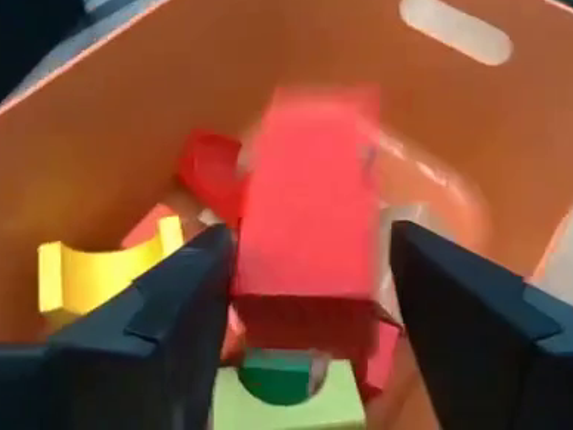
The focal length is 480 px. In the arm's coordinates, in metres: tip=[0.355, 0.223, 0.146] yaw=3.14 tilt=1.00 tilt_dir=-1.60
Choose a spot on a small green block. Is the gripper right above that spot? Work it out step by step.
Small green block: at (341, 408)
Spot straight below the gripper: (281, 376)
Gap right in the image ≈ 0.024 m
Gap up in the image ≈ -0.013 m
Image right, in the arm's axes = (cos(yaw), sin(yaw)) = (cos(3.14), sin(3.14)) = (-1.000, 0.002)
Image up, in the arm's axes = (-sin(yaw), cos(yaw)) = (-0.002, -1.000)
Move = gap right · image right + gap up · image up = 0.024 · (-1.000, 0.002) + (-0.013) · (-0.002, -1.000) = (-0.024, 0.013) m
Goal = tip + move = (0.355, 0.223) + (-0.024, 0.013) = (0.331, 0.236) m
Length of the move = √((-0.024)² + 0.013²) = 0.027 m
Lined up (within 0.02 m)? 0.027 ≥ 0.02, so no
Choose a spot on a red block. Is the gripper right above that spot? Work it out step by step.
Red block: at (210, 178)
Spot straight below the gripper: (281, 376)
Gap right in the image ≈ -0.035 m
Gap up in the image ≈ 0.092 m
Image right, in the arm's axes = (cos(yaw), sin(yaw)) = (cos(3.14), sin(3.14)) = (-1.000, 0.002)
Image up, in the arm's axes = (-sin(yaw), cos(yaw)) = (-0.002, -1.000)
Move = gap right · image right + gap up · image up = -0.035 · (-1.000, 0.002) + 0.092 · (-0.002, -1.000) = (0.035, -0.092) m
Goal = tip + move = (0.355, 0.223) + (0.035, -0.092) = (0.390, 0.131) m
Length of the move = √(0.035² + (-0.092)²) = 0.098 m
Lined up (within 0.02 m)? 0.098 ≥ 0.02, so no
